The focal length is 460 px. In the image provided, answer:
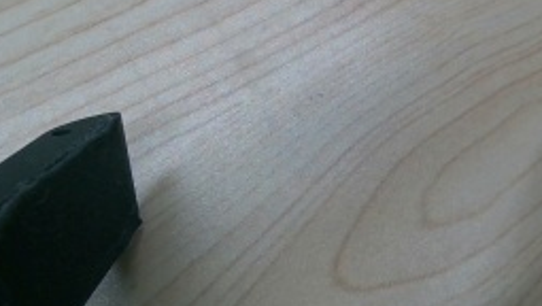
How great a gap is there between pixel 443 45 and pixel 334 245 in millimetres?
55

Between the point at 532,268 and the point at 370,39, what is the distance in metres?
0.06

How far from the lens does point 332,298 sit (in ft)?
0.30

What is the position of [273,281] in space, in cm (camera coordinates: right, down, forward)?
(0.1, 2.6, 9.3)

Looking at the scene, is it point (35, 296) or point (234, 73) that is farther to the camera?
point (234, 73)

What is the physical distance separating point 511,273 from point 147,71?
92 millimetres

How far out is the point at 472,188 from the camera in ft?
0.31

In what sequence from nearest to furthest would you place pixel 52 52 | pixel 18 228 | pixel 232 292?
pixel 18 228 < pixel 232 292 < pixel 52 52

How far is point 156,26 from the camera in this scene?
117 mm

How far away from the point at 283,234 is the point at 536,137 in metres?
0.06

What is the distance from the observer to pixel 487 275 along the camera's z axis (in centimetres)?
8.8

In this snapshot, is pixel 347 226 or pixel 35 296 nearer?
pixel 35 296

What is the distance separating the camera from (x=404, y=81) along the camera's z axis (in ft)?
0.35

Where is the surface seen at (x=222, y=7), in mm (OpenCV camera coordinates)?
(-12, -36, 118)

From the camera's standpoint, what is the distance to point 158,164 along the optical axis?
105 millimetres

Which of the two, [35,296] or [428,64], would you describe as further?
[428,64]

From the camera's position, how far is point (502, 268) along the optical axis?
3.47 inches

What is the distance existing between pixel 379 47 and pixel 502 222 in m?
0.05

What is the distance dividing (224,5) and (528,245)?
9.0 centimetres

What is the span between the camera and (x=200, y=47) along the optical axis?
0.11 meters

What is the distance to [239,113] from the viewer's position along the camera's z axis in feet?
0.35

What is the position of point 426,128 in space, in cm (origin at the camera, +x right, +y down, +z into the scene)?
(3.5, -0.6, 10.1)

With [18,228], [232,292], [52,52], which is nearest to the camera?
[18,228]
